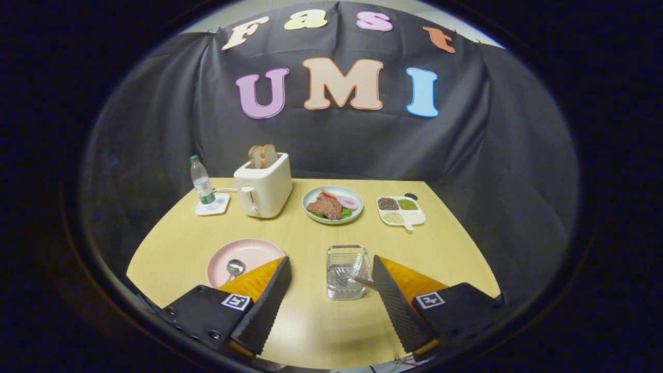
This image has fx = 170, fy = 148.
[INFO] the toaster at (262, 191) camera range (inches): 18.0
